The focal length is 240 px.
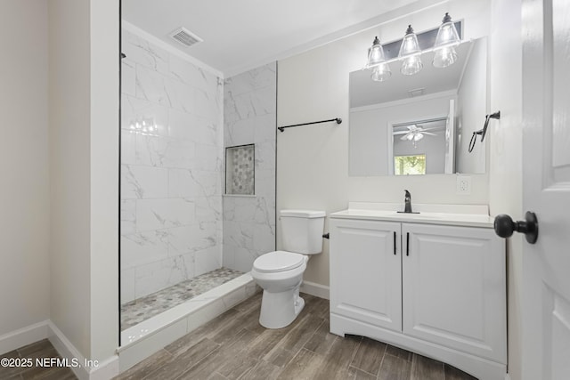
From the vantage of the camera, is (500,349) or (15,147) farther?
(15,147)

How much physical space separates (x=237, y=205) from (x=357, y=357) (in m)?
1.95

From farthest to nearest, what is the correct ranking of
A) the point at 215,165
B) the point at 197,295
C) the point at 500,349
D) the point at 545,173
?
the point at 215,165 > the point at 197,295 > the point at 500,349 > the point at 545,173

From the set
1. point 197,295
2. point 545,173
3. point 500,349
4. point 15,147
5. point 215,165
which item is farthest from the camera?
point 215,165

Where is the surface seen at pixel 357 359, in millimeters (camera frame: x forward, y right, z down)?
(1483, 444, 1040)

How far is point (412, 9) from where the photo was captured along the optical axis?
6.24 ft

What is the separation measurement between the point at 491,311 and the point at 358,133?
1.49 m

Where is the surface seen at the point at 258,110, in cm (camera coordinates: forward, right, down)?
(274, -30, -90)

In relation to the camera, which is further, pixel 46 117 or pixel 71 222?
pixel 46 117

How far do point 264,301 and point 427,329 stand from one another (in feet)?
3.58

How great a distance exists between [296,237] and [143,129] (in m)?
1.76

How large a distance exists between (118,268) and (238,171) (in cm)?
180

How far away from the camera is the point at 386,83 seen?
2.02m

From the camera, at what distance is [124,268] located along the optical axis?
2141 millimetres

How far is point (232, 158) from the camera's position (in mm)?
3053

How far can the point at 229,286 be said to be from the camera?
7.30ft

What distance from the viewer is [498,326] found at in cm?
126

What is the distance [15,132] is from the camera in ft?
5.28

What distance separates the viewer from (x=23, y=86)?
164 cm

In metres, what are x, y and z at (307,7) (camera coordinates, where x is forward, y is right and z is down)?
(1.97, 0.18, -1.49)

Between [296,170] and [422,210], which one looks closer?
[422,210]

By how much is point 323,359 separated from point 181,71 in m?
2.90

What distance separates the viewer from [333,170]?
2.28 meters
